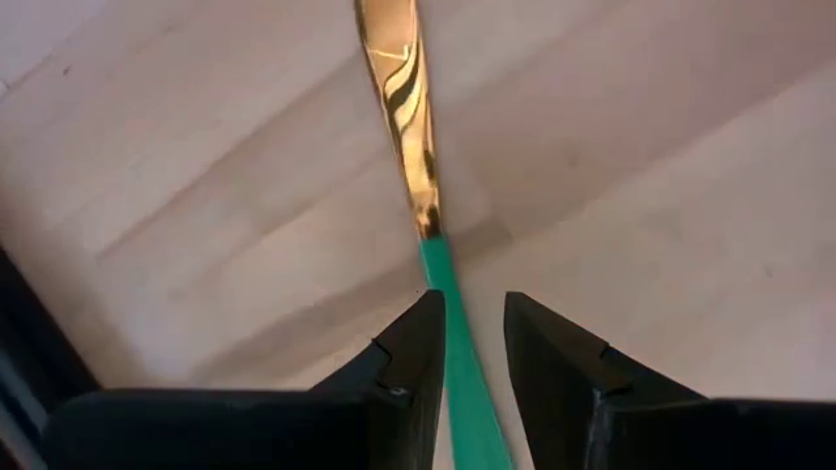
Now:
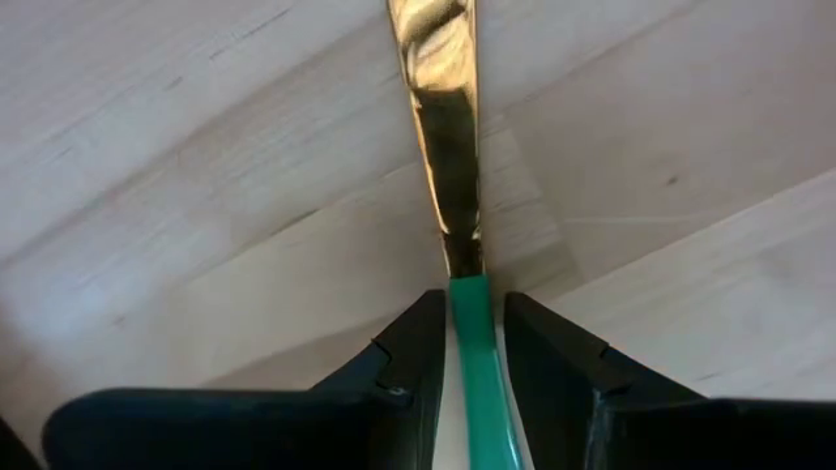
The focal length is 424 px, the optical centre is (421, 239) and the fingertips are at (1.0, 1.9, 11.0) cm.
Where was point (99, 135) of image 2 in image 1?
[161, 160]
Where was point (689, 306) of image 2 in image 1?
[592, 258]
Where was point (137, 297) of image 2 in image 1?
[188, 278]
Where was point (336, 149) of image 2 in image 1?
[329, 155]
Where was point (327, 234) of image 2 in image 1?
[324, 218]
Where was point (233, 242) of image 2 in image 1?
[255, 231]
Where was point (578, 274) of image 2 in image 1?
[511, 242]
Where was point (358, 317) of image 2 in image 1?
[349, 280]
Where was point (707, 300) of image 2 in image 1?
[605, 253]
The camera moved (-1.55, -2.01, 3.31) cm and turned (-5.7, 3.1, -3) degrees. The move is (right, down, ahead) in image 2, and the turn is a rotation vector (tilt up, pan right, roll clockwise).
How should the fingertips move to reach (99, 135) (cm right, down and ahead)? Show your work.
In image 1: (161, 160)
Lens distortion: small
Without the rotation = (161, 160) rotated by (5.7, -3.1, 3) degrees = (127, 96)
Parallax in y = 96 − 135 = -39 px
Pixels from centre = 96 − 239 = -143 px
Depth = (focal length × move down − pixels from centre × move ahead) ÷ parallax = (424 × (-2.01) − (-143) × 3.31) ÷ (-39) = (-852.24 − (-473.33)) ÷ (-39) = -378.91 ÷ (-39) = 9.7 cm
Right of the camera = (x − centre x) × depth ÷ focal length = (99 − 421) × 9.7 ÷ 424 = -7.4 cm
Down from the camera = (y − centre y) × depth ÷ focal length = (135 − 239) × 9.7 ÷ 424 = -2.4 cm
From the fingertips = (right, down, depth) − fingertips = (-7.4, -2.4, 9.7) − (1.0, 1.9, 11.0) = (-8.4, -4.3, -1.3) cm
Would the fingertips close on that exact spot? no
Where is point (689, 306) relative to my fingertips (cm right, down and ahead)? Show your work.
In image 1: (592, 258)
Lens distortion: small
Without the rotation = (592, 258) rotated by (5.7, -3.1, 3) degrees = (566, 224)
Parallax in x = 566 − 689 = -123 px
Pixels from centre = 566 − 421 = 145 px
Depth = (focal length × move right − pixels from centre × move ahead) ÷ parallax = (424 × (-1.55) − 145 × 3.31) ÷ (-123) = (-657.2 − 479.95) ÷ (-123) = -1137.15 ÷ (-123) = 9.2 cm
Right of the camera = (x − centre x) × depth ÷ focal length = (689 − 421) × 9.2 ÷ 424 = 5.8 cm
Down from the camera = (y − centre y) × depth ÷ focal length = (306 − 239) × 9.2 ÷ 424 = 1.5 cm
From the fingertips = (right, down, depth) − fingertips = (5.8, 1.5, 9.2) − (1.0, 1.9, 11.0) = (4.8, -0.4, -1.8) cm
Would the fingertips close on that exact spot? maybe
